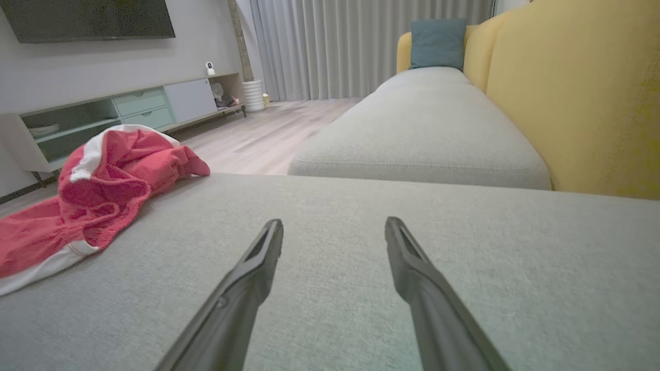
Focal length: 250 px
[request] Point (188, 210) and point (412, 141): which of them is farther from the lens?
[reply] Point (412, 141).
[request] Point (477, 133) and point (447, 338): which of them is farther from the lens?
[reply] Point (477, 133).
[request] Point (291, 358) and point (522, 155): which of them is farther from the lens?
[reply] Point (522, 155).
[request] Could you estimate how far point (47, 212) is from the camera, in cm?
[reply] 32.1 cm.
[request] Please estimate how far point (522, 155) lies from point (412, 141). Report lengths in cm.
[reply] 20.9 cm.
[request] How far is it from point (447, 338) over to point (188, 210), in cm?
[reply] 35.4 cm.
